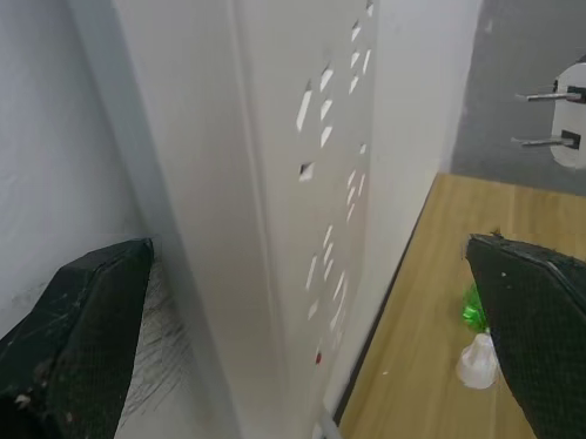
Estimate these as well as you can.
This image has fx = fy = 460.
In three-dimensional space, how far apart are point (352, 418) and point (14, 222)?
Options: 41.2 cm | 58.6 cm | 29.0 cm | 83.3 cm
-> 29.0 cm
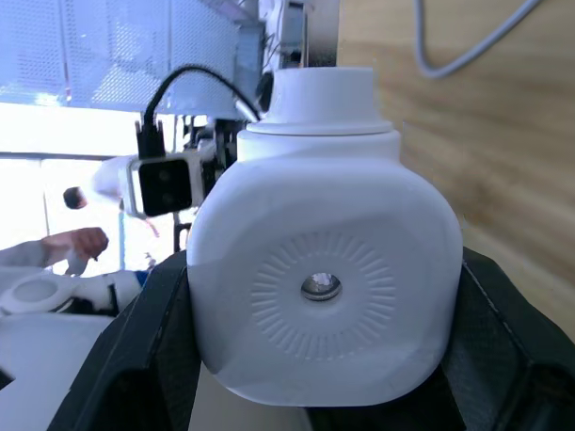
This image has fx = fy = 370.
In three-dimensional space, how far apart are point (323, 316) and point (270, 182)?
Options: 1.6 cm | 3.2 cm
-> 3.2 cm
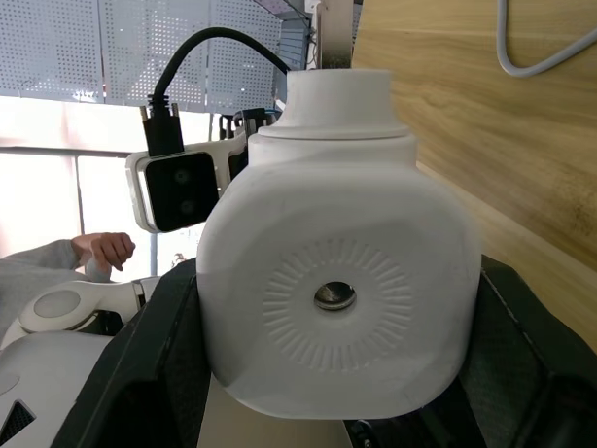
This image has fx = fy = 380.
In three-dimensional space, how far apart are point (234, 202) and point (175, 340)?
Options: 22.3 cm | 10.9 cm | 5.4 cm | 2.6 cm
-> 2.6 cm
